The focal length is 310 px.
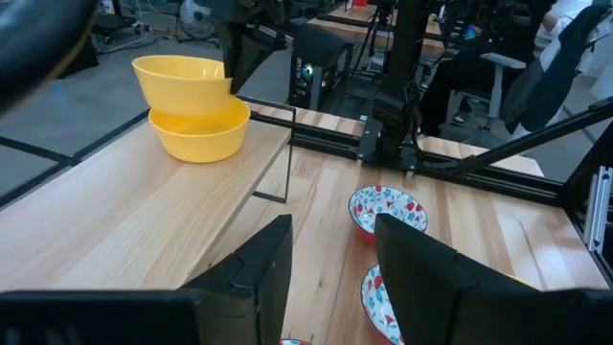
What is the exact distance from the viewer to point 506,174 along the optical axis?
0.66 m

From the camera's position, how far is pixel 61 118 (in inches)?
86.52

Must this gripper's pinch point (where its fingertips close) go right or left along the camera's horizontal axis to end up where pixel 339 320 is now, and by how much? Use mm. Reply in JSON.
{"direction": "right", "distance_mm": 29}

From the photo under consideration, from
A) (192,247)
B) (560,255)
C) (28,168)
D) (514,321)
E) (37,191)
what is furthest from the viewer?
(28,168)

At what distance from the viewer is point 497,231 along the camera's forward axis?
21.38 inches

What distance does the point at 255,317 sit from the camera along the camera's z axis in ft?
0.19

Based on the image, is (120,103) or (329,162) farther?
(120,103)

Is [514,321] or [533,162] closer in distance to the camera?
[514,321]

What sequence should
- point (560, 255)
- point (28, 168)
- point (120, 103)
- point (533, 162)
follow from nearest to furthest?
1. point (560, 255)
2. point (533, 162)
3. point (28, 168)
4. point (120, 103)

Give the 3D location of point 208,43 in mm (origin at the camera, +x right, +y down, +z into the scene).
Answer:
(-1247, -1641, 3835)

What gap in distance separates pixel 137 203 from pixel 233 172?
10.6 centimetres

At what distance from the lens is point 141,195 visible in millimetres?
318

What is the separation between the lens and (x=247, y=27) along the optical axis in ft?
1.01

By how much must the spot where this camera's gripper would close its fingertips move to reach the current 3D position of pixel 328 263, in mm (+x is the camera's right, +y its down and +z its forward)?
(18, 109, 346)

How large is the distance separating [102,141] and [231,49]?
2130 millimetres

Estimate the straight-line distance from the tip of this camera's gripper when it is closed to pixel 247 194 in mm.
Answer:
245

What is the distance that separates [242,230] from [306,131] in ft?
1.05

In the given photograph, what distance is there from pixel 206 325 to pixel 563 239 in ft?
2.28

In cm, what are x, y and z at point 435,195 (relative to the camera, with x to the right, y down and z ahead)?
(24.9, 4.0, 60.7)

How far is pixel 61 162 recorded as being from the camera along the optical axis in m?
1.80

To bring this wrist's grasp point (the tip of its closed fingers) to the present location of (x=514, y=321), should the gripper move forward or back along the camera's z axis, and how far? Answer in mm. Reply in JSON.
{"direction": "back", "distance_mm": 64}

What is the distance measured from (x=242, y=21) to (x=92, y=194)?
0.23m

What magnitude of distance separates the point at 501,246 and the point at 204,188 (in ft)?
1.58

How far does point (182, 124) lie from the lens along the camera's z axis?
0.35 meters

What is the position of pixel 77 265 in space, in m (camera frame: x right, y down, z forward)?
(-0.186, 0.072, 0.246)

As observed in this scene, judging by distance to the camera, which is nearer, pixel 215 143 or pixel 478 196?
pixel 215 143

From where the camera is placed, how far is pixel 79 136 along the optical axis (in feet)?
6.68
